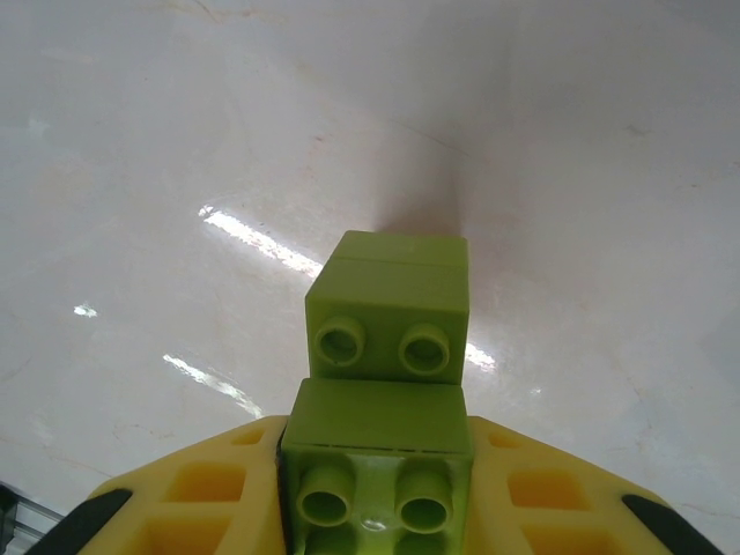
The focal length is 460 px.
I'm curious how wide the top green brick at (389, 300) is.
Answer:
Roughly 3.0 cm.
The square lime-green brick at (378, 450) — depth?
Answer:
7.3 cm.
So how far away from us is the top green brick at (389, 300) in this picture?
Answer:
Approximately 8.6 cm.
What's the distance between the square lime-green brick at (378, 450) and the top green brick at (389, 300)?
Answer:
My estimate is 2.7 cm.
